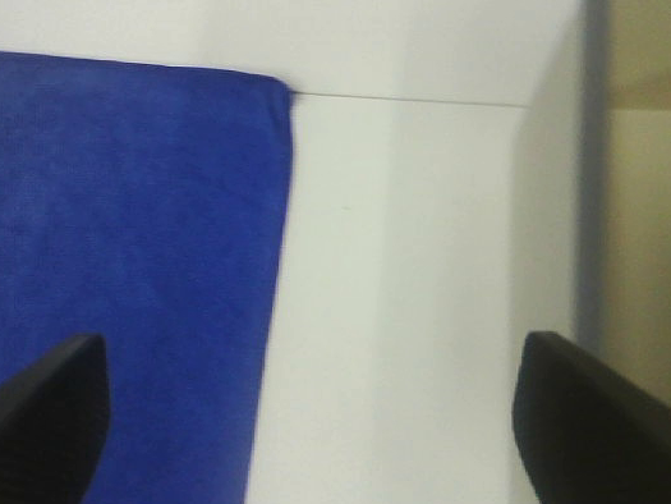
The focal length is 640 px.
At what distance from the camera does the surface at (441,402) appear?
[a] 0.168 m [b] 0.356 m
b
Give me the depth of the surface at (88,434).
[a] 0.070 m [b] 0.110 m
b
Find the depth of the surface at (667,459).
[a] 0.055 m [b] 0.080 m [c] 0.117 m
b
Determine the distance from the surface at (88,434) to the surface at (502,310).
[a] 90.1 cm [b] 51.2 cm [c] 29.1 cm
c
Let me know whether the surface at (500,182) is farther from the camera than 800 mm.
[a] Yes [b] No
b
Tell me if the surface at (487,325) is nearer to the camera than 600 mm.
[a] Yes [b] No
a
